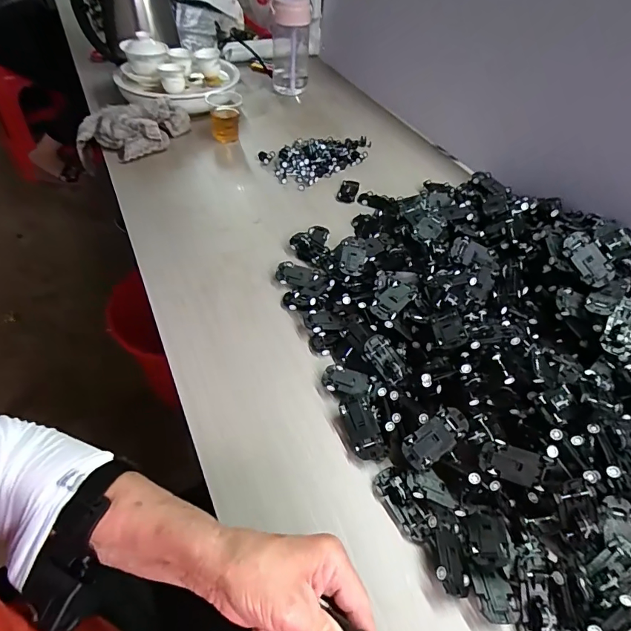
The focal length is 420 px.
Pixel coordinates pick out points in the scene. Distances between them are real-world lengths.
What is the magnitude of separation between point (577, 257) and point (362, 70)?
35.43 inches

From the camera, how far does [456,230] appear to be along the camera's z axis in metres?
0.532

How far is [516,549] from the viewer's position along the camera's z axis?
349 millimetres

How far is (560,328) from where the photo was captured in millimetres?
498

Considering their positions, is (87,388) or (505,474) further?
(87,388)

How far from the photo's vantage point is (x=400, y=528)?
37.0 centimetres

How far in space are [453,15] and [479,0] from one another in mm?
65

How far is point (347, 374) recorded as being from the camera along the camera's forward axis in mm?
458

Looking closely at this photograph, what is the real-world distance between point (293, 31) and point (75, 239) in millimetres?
1286

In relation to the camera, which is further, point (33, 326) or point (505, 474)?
point (33, 326)

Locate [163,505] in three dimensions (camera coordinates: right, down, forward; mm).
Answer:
(-109, 136, 303)

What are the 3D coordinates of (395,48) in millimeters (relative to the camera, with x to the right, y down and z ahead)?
(198, -664, 1054)

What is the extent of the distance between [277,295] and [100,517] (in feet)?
1.044

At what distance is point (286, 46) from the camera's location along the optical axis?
39.71 inches

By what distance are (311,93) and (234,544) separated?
0.934 m

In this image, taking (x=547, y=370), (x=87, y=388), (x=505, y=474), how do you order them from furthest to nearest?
1. (x=87, y=388)
2. (x=547, y=370)
3. (x=505, y=474)

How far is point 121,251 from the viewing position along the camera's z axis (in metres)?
1.697

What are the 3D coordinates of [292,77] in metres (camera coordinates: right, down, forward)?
(-0.053, -0.544, 0.969)

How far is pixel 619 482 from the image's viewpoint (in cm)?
36.4

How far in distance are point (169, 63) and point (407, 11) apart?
57.8cm

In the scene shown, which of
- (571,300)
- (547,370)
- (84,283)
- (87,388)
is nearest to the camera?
(547,370)

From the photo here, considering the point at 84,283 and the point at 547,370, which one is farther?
the point at 84,283

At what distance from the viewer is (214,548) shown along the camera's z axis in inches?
10.89
